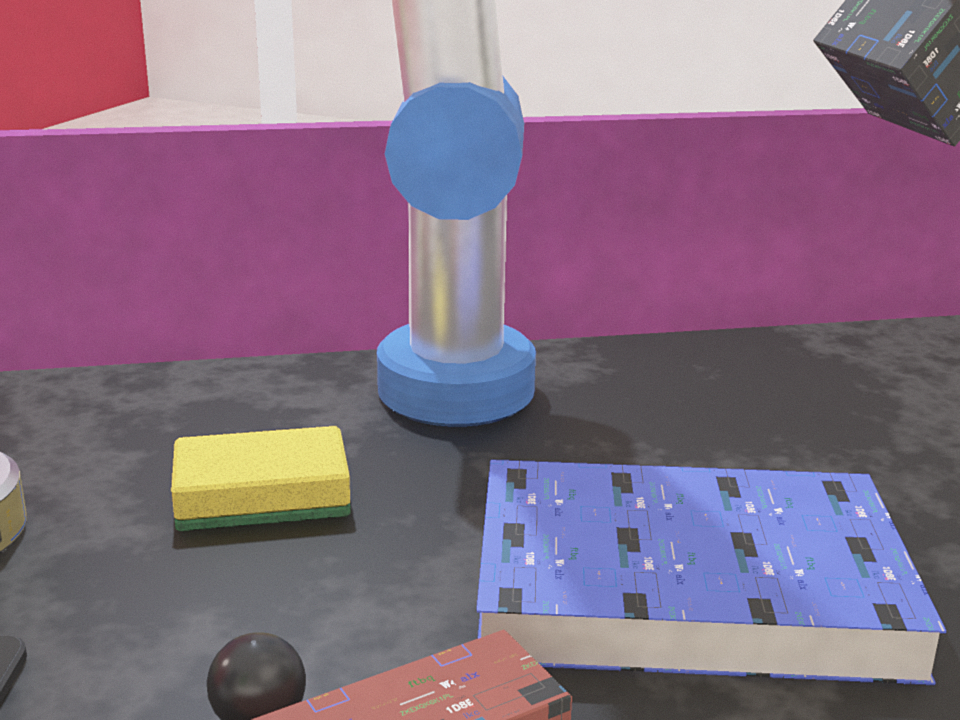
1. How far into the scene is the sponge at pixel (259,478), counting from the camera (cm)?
63.2
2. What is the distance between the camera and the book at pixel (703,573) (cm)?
55.2
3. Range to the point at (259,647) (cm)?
48.0
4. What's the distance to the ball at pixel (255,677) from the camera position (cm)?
47.2
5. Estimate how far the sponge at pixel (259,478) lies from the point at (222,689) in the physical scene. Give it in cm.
17.2
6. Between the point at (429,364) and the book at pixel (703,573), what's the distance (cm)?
25.4
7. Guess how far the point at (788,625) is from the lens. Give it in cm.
51.8
